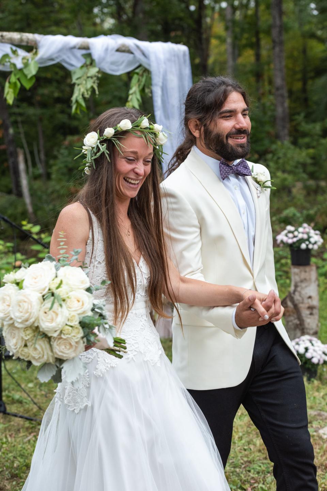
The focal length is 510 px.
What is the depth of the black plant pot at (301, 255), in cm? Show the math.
Opposite edges: (290, 255), (311, 255)
Actual span ≈ 21.3 cm
Span in pixels = 311 - 290 = 21 px
Distance = focal length * actual span / span in pixels = 510 * 21.3 / 21 = 517.3 cm
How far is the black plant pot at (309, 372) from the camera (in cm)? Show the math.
Opposite edges: (300, 367), (317, 367)
Actual span ≈ 16.0 cm
Span in pixels = 317 - 300 = 17 px
Distance = focal length * actual span / span in pixels = 510 * 16.0 / 17 = 480.0 cm
